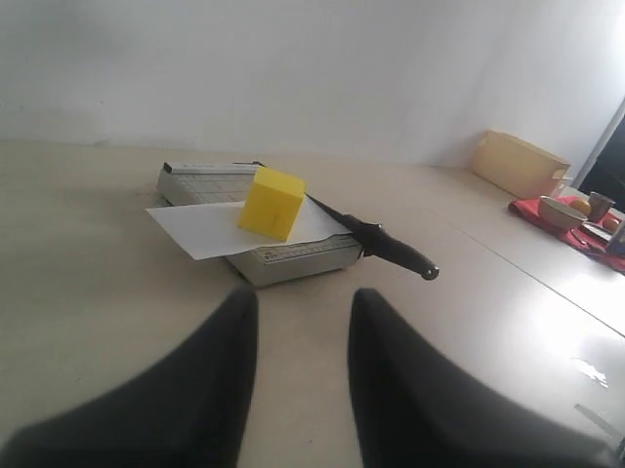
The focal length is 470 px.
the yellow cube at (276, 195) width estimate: 60 mm
